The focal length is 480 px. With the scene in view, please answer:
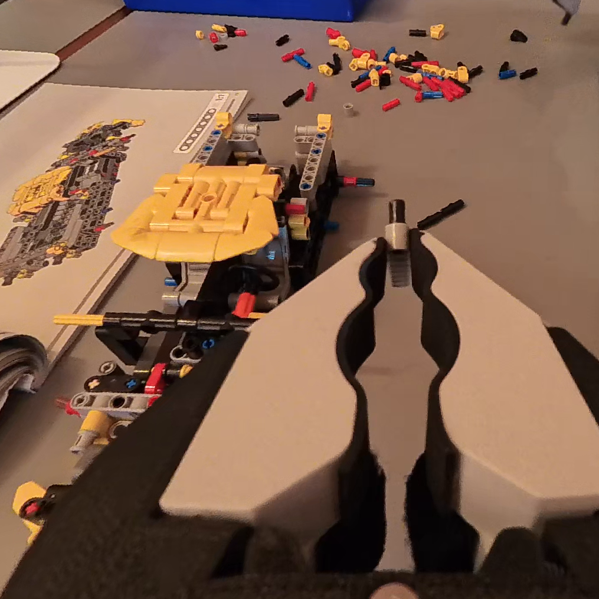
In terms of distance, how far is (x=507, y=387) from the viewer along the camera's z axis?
3.01 inches

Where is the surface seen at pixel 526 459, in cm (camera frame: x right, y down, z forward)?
(3.4, 2.4, 6.5)

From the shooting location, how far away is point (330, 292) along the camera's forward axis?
4.21 inches

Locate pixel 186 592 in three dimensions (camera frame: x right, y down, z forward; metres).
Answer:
(-0.012, 0.034, 0.060)

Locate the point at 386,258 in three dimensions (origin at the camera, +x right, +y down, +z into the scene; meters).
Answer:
(0.027, -0.012, 0.138)

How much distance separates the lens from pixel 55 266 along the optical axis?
316mm

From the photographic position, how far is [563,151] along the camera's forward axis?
0.292 meters

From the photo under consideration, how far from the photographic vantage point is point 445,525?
17.7 cm

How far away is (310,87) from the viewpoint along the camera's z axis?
0.393 meters

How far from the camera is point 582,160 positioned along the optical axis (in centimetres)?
28.4

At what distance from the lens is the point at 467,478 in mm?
67

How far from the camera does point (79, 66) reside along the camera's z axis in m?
0.495
